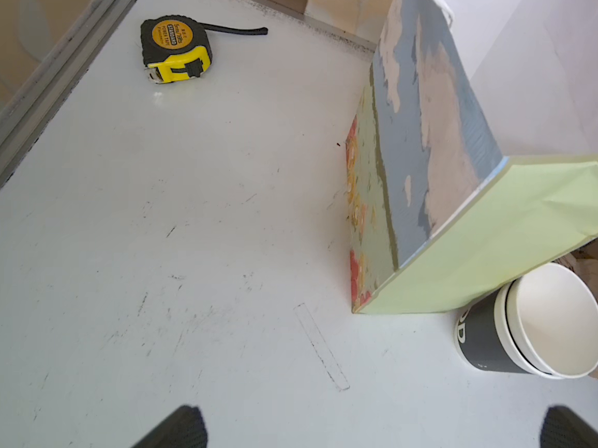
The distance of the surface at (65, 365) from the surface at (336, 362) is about 22.1 cm.
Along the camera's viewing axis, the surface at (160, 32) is 43.1 cm out.
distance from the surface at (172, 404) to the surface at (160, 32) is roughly 36.3 cm
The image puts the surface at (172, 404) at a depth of 31.8 cm.
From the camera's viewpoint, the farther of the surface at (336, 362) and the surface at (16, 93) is the surface at (16, 93).
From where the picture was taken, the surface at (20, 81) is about 47.1 cm away.
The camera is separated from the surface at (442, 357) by 34.5 cm.
